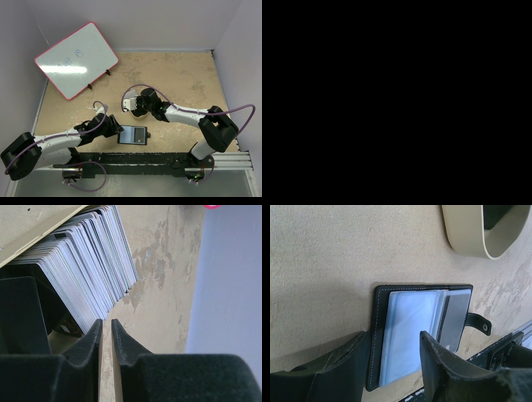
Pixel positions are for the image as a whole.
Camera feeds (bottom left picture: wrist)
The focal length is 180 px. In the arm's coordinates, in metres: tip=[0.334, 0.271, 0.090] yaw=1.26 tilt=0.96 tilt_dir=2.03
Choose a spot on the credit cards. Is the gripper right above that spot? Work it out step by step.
Credit cards: at (86, 262)
Where the gripper would land: (89, 315)
Offset right in the image ≈ -0.001 m
Offset up in the image ≈ 0.047 m
Image right, in the arm's axes = (cos(yaw), sin(yaw)) = (cos(1.26), sin(1.26)) = (0.306, 0.952)
Image up, in the arm's axes = (-sin(yaw), cos(yaw)) = (-0.952, 0.306)
Move = offset right × image right + offset up × image up = -0.001 × (0.306, 0.952) + 0.047 × (-0.952, 0.306) = (-0.045, 0.013) m
Goal = tip + move = (0.334, 0.271) + (-0.045, 0.013) = (0.289, 0.284) m
Length of the move = √((-0.045)² + 0.013²) = 0.047 m
Lined up (within 0.02 m)? 0.047 ≥ 0.02, so no
